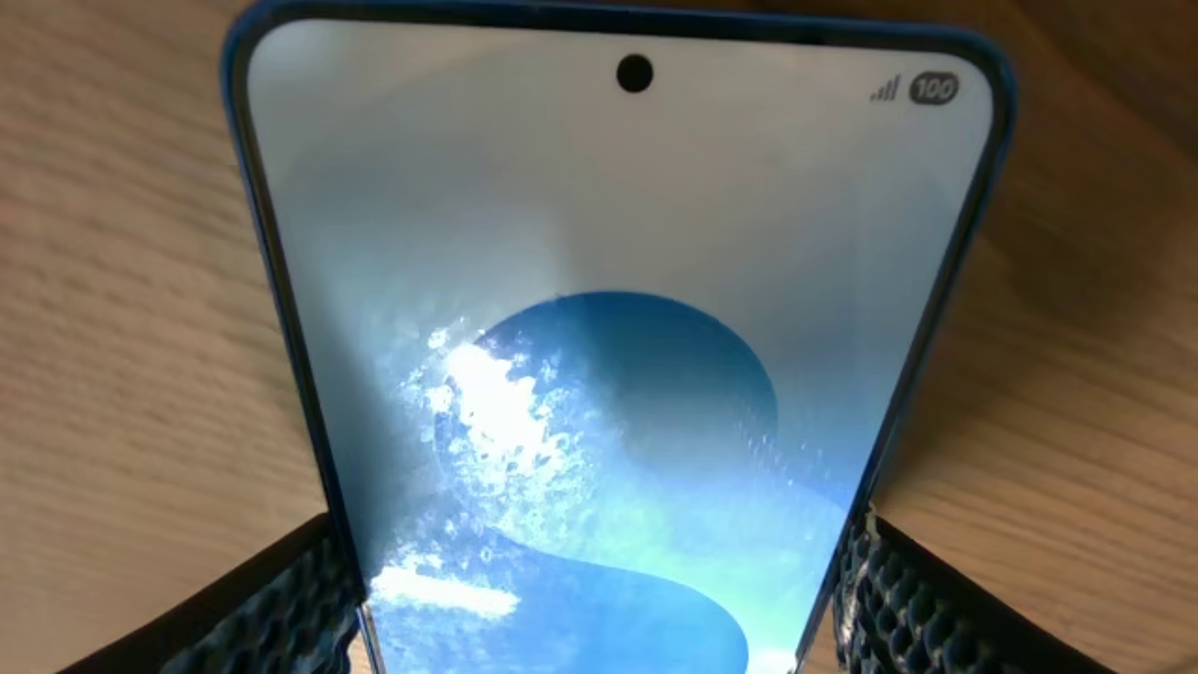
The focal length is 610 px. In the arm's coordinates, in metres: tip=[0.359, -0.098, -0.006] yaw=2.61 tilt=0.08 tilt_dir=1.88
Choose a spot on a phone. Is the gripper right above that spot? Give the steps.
Phone: pixel (618, 212)
Where the gripper would land: (598, 552)
Gap right in the image ≈ 0.001 m
Gap up in the image ≈ 0.055 m
Image right, in the arm's axes = (cos(yaw), sin(yaw)) = (cos(2.61), sin(2.61)) = (-0.862, 0.507)
Image up, in the arm's axes = (-sin(yaw), cos(yaw)) = (-0.507, -0.862)
Move = gap right × image right + gap up × image up = 0.001 × (-0.862, 0.507) + 0.055 × (-0.507, -0.862) = (-0.029, -0.047) m
Goal = tip + move = (0.359, -0.098) + (-0.029, -0.047) = (0.330, -0.145) m
Distance to move = √((-0.029)² + (-0.047)²) = 0.055 m
Lined up (within 0.02 m)? 0.055 ≥ 0.02, so no
